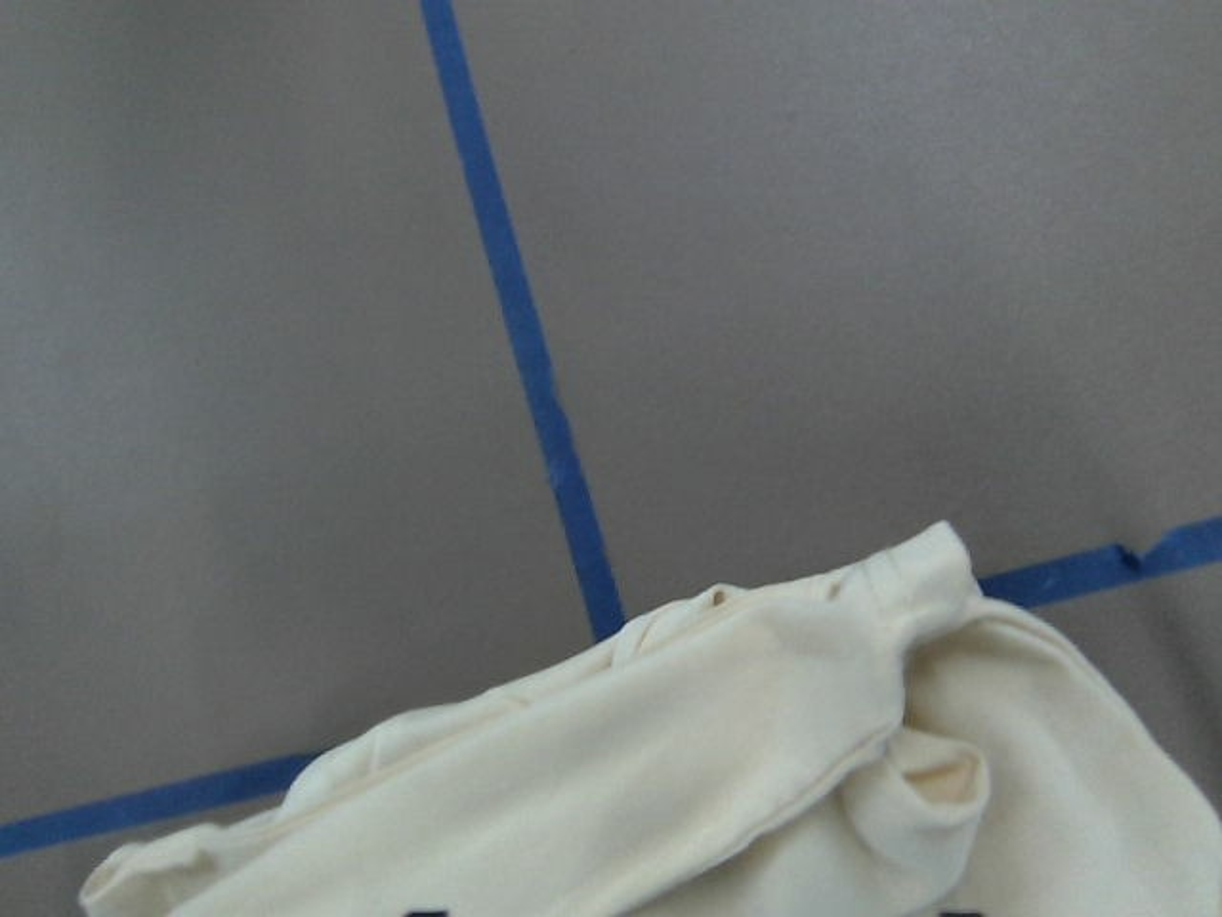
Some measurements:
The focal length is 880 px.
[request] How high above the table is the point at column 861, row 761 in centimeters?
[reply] It's 3.1 centimeters up.
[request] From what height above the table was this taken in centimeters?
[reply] It's 23.4 centimeters up.
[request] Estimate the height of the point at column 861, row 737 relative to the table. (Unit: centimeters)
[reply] It's 3.0 centimeters up.
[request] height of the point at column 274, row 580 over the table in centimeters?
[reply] It's 0.0 centimeters up.
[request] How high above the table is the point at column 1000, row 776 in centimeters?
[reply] Its height is 2.6 centimeters.
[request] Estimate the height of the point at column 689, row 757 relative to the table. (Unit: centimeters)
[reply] It's 3.2 centimeters up.
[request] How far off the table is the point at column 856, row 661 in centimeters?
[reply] Its height is 2.5 centimeters.
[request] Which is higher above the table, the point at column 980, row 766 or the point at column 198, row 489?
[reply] It's the point at column 980, row 766.
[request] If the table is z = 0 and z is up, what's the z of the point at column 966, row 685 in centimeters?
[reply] It's 2.2 centimeters up.
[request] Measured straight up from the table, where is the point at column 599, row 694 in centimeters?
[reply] It's 2.6 centimeters up.
